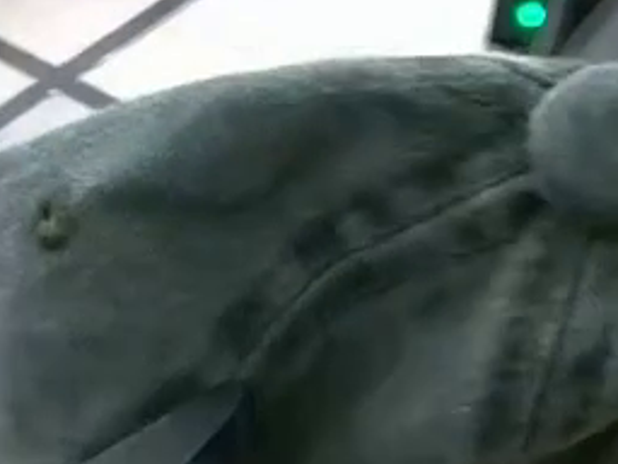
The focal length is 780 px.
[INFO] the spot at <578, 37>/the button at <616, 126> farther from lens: spot at <578, 37>
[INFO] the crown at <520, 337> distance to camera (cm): 8.8
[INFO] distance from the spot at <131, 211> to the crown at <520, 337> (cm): 4.9
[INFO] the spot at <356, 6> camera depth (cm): 247.5
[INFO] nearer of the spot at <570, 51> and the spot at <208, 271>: spot at <208, 271>
